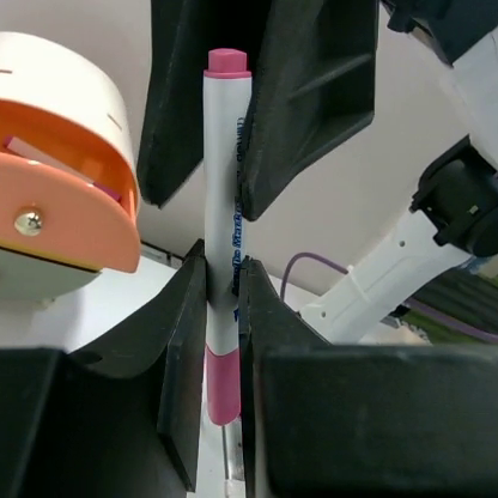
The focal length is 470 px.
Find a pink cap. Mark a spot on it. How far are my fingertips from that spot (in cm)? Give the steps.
Where the fingertips would meet: pixel (220, 269), depth ~ 14.9 cm
Pink cap: pixel (228, 64), depth ~ 12.3 cm
Ahead = object depth - fingertip depth = 12.3 - 14.9 = -2.6 cm
Right of the fingertips ~ 0.3 cm
Down from the fingertips ~ -5.7 cm
Total distance = sqrt(ahead**2 + right**2 + down**2) = sqrt((-2.6)**2 + 0.3**2 + (-5.7)**2) = 6.3 cm
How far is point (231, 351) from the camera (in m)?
0.155
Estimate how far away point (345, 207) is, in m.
0.847
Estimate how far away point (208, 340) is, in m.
0.154
